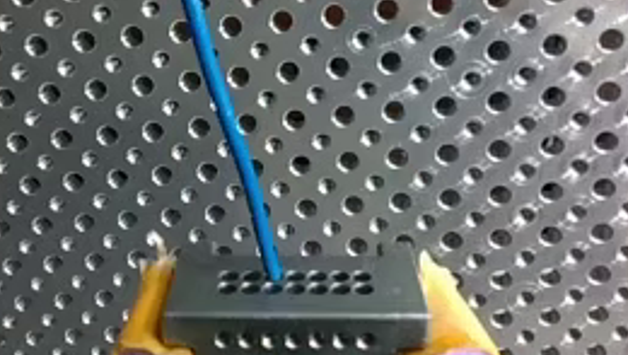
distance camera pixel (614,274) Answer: About 313 millimetres
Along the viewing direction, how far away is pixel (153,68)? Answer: About 291 millimetres
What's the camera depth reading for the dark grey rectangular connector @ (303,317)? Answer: About 111 millimetres
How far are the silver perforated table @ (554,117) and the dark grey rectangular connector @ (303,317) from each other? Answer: About 206 millimetres
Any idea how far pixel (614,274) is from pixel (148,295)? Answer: About 244 millimetres
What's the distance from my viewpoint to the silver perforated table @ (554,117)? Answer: About 287 millimetres
